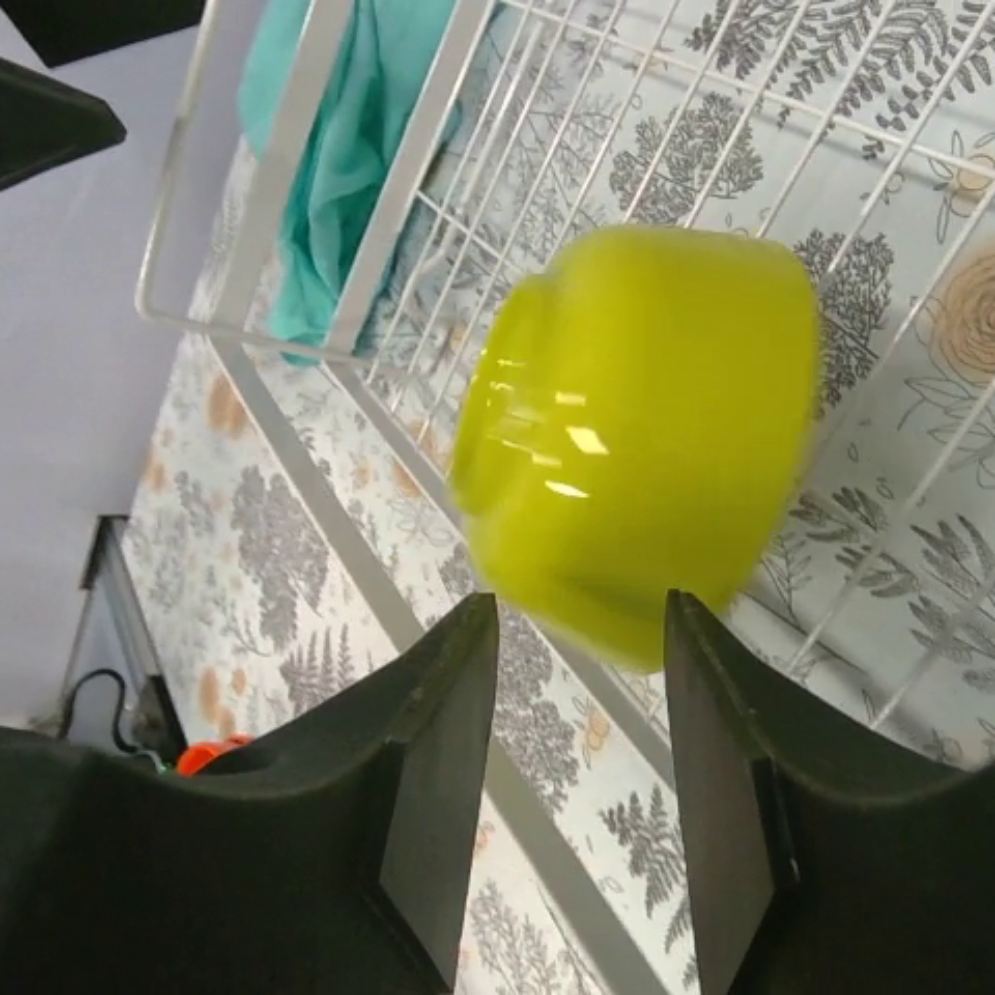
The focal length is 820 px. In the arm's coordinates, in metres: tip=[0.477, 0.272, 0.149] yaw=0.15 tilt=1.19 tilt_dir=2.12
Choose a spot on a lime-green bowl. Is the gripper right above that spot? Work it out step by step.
Lime-green bowl: pixel (631, 450)
Going straight down, the gripper lands at: (650, 613)
Gap right in the image ≈ 0.007 m (measured in the arm's xy plane; from this camera angle, the point appears left of the landing spot)
Gap up in the image ≈ 0.029 m
Image right, in the arm's axes = (cos(yaw), sin(yaw)) = (cos(0.15), sin(0.15)) = (0.989, 0.149)
Image up, in the arm's axes = (-sin(yaw), cos(yaw)) = (-0.149, 0.989)
Move = gap right × image right + gap up × image up = 0.007 × (0.989, 0.149) + 0.029 × (-0.149, 0.989) = (0.003, 0.030) m
Goal = tip + move = (0.477, 0.272) + (0.003, 0.030) = (0.480, 0.302) m
Distance to move = √(0.003² + 0.030²) = 0.030 m
Lined up (within 0.02 m)? 0.030 ≥ 0.02, so no
